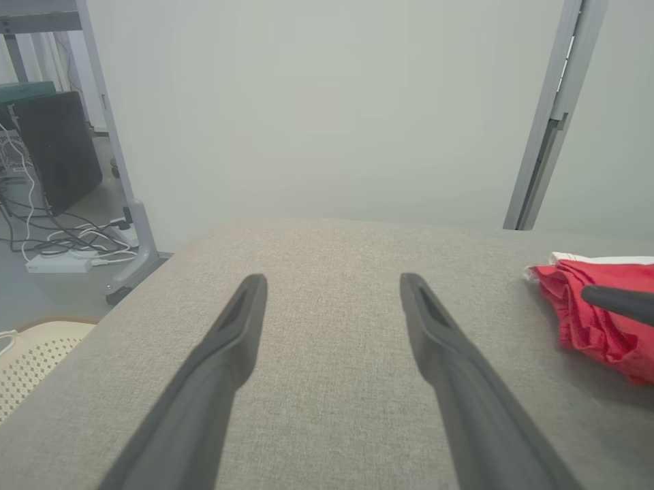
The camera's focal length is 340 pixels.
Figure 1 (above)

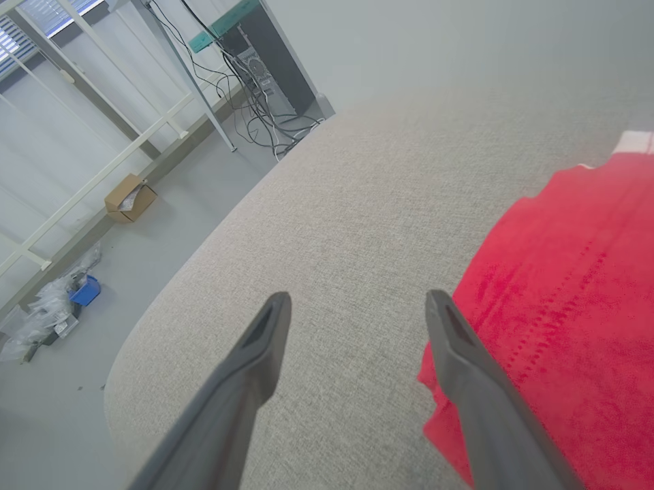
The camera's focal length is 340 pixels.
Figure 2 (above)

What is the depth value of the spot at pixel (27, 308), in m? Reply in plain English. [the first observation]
It's roughly 0.950 m from the lens.
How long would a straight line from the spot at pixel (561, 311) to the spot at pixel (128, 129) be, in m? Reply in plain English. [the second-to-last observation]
Somewhere around 0.904 m.
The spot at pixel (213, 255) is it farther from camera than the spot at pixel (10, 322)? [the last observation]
Nope
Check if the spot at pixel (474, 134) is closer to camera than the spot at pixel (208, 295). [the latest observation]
Yep
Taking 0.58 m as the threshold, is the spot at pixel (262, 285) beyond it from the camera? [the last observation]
Nope
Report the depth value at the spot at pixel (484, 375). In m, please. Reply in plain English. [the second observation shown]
0.069 m, roughly.
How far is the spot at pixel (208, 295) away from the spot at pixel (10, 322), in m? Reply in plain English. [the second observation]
Close to 2.226 m.
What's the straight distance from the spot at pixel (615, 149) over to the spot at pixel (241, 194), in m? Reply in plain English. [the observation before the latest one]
That's roughly 0.817 m.
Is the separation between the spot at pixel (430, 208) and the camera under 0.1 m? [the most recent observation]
Nope
